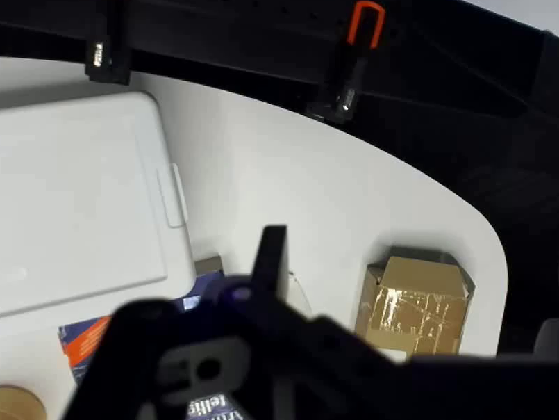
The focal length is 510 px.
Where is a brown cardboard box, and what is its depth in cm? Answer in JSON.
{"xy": [414, 291], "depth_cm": 64.7}
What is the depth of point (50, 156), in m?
0.453
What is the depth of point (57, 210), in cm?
46.3
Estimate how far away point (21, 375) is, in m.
0.598
